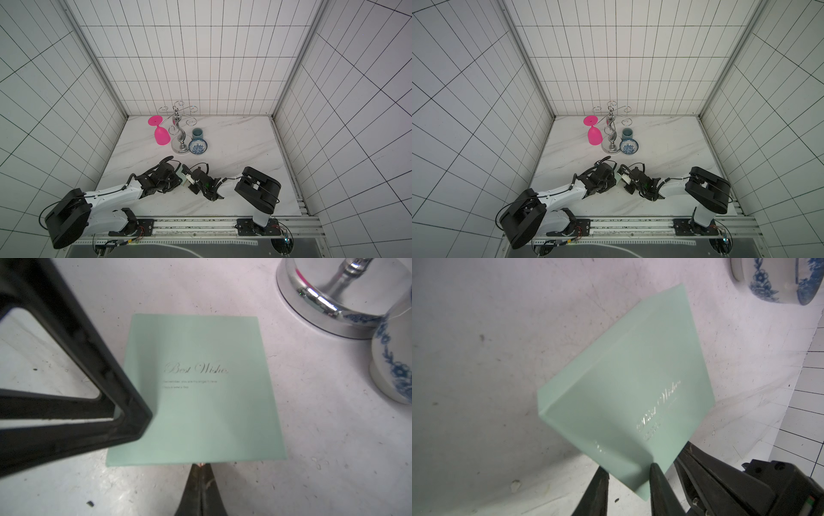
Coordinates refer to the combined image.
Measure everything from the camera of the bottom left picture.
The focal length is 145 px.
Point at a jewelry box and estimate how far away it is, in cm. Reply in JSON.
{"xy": [195, 402], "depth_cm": 8.7}
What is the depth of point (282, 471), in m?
0.106
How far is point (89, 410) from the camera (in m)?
0.081
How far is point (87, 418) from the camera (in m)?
0.081
